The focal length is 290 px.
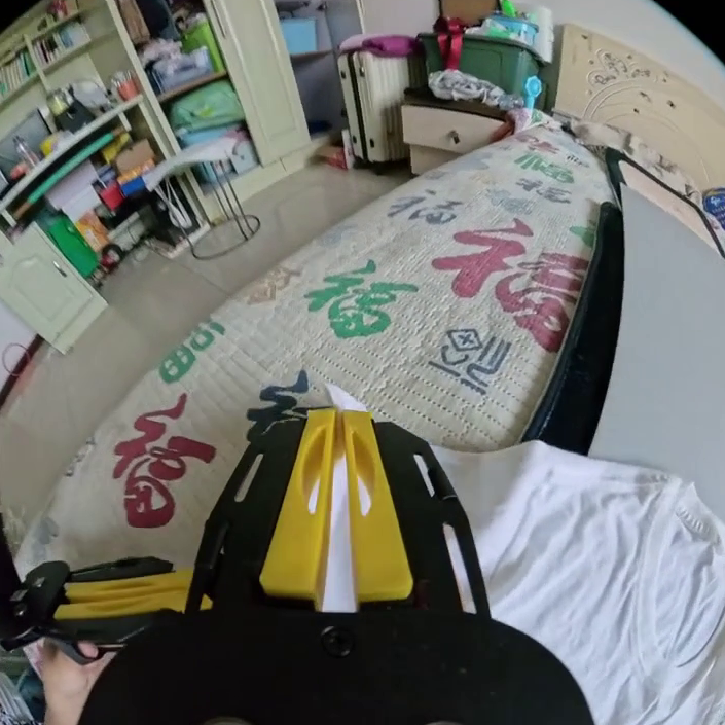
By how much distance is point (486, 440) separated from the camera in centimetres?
26.2

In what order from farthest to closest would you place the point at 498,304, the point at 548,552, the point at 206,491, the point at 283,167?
the point at 283,167 → the point at 498,304 → the point at 206,491 → the point at 548,552

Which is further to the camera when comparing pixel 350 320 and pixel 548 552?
pixel 350 320

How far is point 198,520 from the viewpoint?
0.243m

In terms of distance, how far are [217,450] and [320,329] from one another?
0.199 meters

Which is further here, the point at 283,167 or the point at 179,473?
the point at 283,167

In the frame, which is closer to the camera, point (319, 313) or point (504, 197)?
point (319, 313)

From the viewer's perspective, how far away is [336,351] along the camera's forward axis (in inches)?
13.99

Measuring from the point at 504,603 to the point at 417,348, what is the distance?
0.903 feet

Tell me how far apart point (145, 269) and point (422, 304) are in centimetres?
252.7

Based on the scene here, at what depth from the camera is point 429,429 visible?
0.909ft

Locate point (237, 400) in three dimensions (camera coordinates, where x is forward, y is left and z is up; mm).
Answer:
(329, 152, -43)

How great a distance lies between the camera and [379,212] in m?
0.559

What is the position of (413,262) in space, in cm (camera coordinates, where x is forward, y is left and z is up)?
(44.7, -8.1, 15.7)

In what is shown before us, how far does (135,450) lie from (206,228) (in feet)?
7.950

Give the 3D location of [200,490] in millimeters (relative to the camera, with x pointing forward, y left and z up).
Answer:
(264, 179, -135)

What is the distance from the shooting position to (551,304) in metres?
0.359

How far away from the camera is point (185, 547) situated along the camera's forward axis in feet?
0.737

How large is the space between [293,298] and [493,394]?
0.301 m

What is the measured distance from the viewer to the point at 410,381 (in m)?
0.315

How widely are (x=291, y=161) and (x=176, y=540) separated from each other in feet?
10.282

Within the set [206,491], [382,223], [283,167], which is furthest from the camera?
[283,167]

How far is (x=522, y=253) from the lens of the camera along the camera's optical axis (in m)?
0.442
